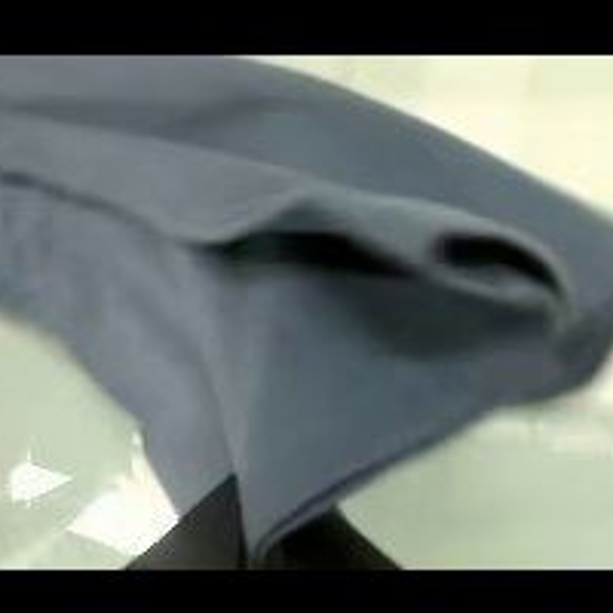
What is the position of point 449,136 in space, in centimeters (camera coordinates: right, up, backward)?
(5.9, 7.1, -30.4)

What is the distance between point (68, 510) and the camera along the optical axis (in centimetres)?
45.7

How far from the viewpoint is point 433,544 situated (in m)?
0.346

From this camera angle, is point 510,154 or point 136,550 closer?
point 510,154

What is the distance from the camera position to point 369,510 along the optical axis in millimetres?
360

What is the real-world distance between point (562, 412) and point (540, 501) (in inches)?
1.71

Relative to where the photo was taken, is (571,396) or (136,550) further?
(136,550)

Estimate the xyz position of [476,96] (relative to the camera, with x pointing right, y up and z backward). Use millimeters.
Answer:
(68, 84, -296)

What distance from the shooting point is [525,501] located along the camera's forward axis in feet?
1.054

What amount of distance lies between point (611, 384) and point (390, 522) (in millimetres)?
126

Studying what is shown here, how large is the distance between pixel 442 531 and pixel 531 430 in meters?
0.070

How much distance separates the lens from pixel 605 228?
0.288m

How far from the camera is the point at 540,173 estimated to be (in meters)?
0.291

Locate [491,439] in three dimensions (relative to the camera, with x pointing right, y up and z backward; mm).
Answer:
(84, -61, -323)

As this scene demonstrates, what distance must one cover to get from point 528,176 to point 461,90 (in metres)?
0.044

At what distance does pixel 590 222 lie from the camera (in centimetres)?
28.9

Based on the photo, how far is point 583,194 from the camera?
0.285 meters

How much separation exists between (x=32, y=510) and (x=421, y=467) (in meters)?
0.287

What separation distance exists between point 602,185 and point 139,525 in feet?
1.052

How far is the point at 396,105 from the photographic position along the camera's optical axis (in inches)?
12.23
